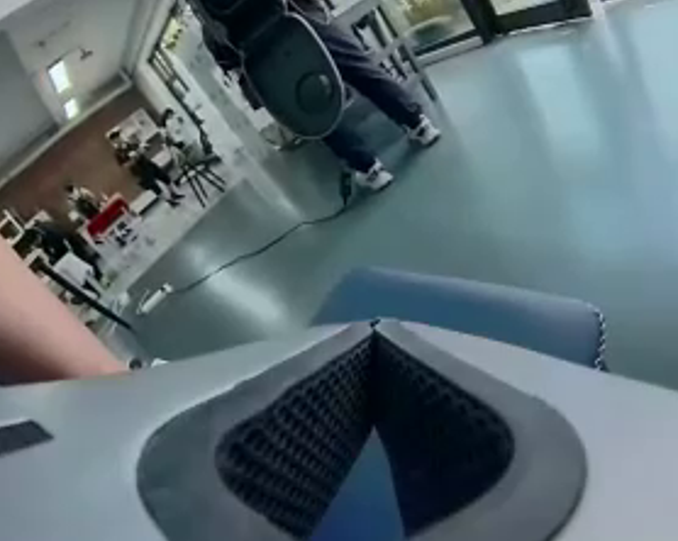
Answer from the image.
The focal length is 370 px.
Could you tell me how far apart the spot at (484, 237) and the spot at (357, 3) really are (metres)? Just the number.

1.44

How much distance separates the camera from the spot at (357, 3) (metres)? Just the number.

1.60

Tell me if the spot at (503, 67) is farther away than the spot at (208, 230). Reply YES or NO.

NO.

